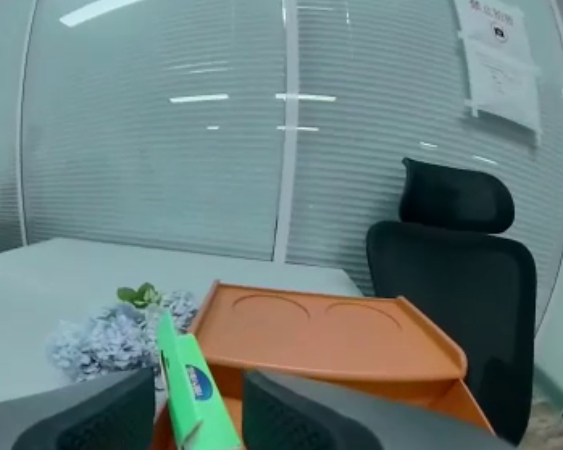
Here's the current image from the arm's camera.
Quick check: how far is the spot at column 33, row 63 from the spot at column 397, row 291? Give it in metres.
1.552 metres or so.
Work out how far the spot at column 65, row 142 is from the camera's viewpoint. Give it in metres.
Close to 0.678 metres.
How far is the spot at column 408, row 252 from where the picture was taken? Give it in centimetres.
Its depth is about 53.1 centimetres.
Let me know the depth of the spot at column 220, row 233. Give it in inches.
29.3 inches from the camera.
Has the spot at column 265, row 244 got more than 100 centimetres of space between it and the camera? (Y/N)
N
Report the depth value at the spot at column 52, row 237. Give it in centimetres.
It's roughly 72.9 centimetres from the lens.
